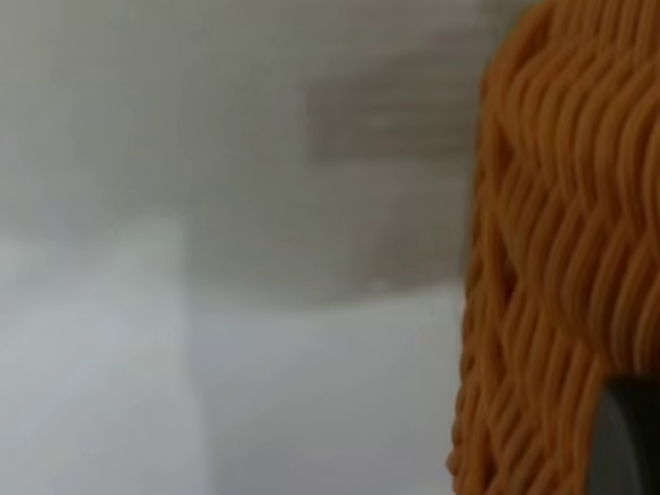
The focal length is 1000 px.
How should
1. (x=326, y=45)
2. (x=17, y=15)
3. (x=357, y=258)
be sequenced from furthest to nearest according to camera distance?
(x=357, y=258) > (x=326, y=45) > (x=17, y=15)

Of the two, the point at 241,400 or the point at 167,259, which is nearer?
the point at 167,259

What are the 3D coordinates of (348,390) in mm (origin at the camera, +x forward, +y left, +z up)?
(268, -5, -38)

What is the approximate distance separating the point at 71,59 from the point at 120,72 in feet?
0.034

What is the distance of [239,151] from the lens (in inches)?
8.97

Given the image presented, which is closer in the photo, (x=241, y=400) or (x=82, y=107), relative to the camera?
(x=82, y=107)

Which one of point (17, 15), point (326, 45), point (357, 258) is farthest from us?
point (357, 258)

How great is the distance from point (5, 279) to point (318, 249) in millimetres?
74

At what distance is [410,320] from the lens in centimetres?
26.5

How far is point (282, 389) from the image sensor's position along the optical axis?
0.259m

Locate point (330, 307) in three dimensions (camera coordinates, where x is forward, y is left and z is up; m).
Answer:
(0.254, 0.000, -0.015)

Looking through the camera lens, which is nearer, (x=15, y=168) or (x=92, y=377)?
(x=15, y=168)

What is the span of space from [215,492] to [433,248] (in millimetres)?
86

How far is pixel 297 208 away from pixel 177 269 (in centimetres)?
3.2

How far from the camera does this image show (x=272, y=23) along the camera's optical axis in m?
0.219

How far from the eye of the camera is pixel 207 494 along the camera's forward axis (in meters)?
0.263

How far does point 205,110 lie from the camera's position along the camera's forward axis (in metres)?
0.221

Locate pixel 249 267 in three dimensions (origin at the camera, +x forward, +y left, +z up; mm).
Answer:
(241, 19, -5)

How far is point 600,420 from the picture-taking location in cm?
12.4

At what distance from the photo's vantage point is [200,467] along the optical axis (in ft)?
0.850

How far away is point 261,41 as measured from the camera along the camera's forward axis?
219mm

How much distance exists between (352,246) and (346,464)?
67 millimetres

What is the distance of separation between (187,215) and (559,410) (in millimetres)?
110
